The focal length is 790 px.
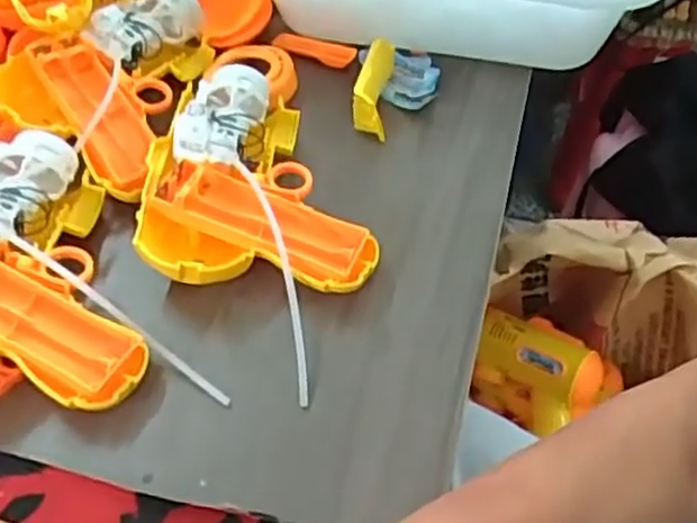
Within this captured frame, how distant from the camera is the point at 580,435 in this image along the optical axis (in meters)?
0.345

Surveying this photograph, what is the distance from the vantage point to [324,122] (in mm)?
509

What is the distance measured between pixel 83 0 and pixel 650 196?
54.9 centimetres

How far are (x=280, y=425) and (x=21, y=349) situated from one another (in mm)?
122

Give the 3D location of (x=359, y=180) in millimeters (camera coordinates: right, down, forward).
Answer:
(7, -48, 468)

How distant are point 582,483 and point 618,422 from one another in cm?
3.3

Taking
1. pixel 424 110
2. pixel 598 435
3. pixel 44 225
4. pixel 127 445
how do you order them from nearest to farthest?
pixel 598 435
pixel 127 445
pixel 44 225
pixel 424 110

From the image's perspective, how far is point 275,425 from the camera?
1.285 feet

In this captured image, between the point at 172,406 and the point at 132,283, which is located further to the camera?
the point at 132,283

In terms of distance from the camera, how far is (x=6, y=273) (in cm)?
40.9

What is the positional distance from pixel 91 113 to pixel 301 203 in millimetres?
146

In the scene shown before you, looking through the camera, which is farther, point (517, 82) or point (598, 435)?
point (517, 82)

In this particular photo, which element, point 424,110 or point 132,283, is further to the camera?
point 424,110

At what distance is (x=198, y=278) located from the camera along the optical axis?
1.366ft

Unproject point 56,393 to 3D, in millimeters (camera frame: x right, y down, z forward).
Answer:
(-129, 58, 384)

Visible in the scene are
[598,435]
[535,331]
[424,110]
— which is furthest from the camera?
[535,331]

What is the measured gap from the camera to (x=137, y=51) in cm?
50.4

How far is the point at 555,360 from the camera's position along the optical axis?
0.730 meters

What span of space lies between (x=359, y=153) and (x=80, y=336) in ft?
0.622

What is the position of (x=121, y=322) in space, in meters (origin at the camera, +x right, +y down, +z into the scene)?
(-0.108, 0.028, 0.406)

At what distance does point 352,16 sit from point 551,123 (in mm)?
1003

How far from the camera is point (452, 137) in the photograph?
47.6 cm

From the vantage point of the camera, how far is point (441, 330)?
0.421 m
